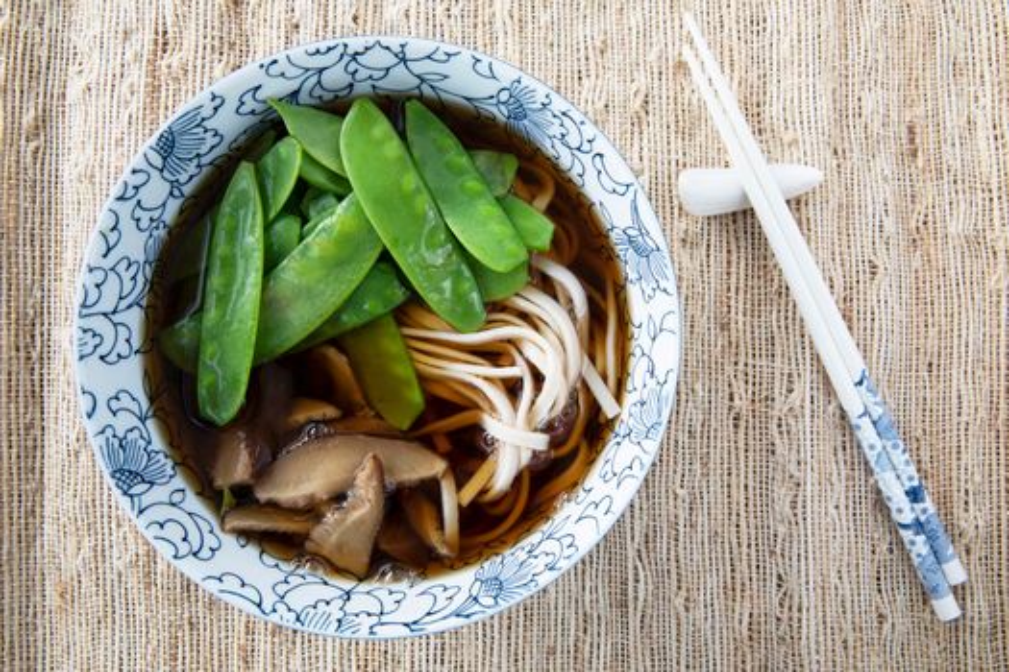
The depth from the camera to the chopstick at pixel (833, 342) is 53cm.
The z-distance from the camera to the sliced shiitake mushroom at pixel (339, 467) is 49cm.
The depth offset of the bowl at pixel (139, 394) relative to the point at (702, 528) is -7cm.
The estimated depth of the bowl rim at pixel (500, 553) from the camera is 48cm.
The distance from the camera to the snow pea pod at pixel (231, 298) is 47cm.
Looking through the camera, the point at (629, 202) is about 47cm away.
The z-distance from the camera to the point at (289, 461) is 50cm.
